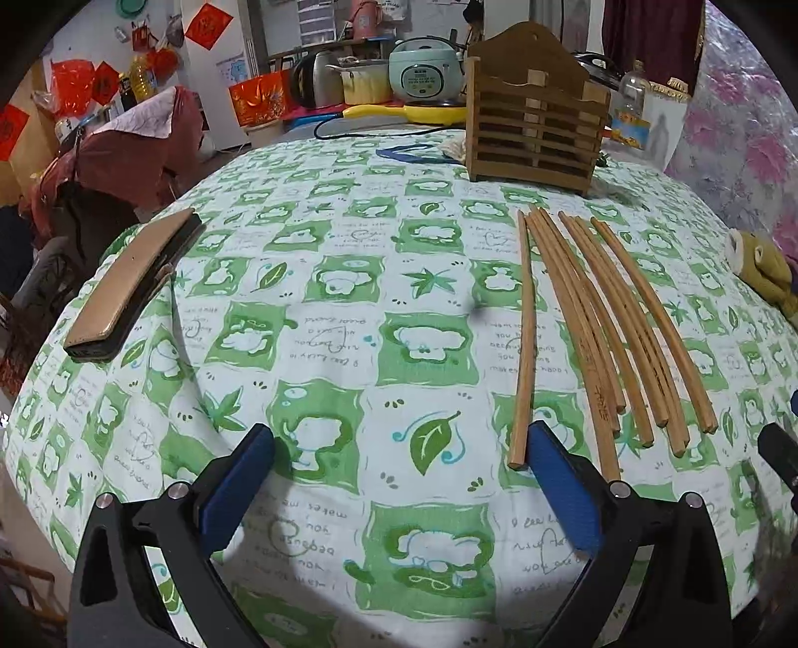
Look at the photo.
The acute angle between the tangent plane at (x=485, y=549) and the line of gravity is 90°.
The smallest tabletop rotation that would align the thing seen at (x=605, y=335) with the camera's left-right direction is 80°.
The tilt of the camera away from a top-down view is 43°.
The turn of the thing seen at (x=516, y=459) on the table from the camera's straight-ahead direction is 16°.
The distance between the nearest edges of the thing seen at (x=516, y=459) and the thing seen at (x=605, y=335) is 0.01 metres.
